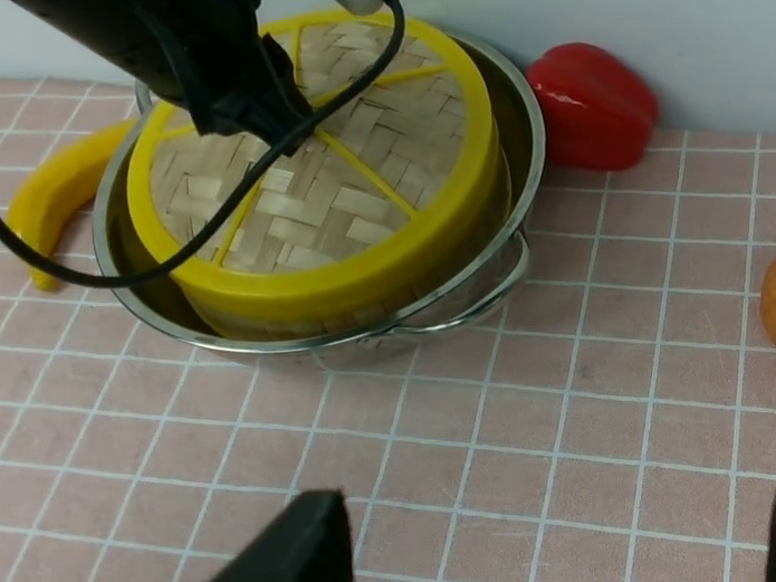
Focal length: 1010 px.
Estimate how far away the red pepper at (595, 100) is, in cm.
65.5
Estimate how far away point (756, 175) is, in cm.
66.3
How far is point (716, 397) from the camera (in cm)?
56.8
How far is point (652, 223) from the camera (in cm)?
65.1
